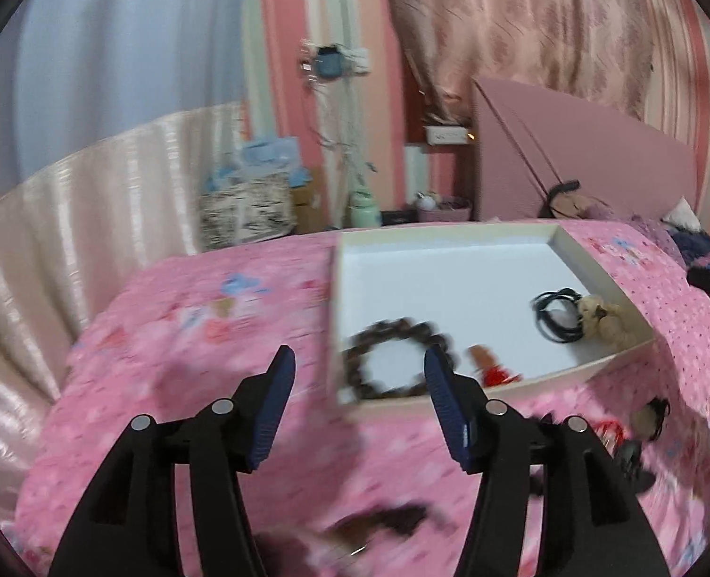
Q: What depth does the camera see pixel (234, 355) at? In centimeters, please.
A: It's roughly 26.8cm from the lens.
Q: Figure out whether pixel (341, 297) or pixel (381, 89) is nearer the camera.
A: Pixel (341, 297) is nearer the lens.
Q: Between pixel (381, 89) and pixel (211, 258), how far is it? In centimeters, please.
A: roughly 79.9cm
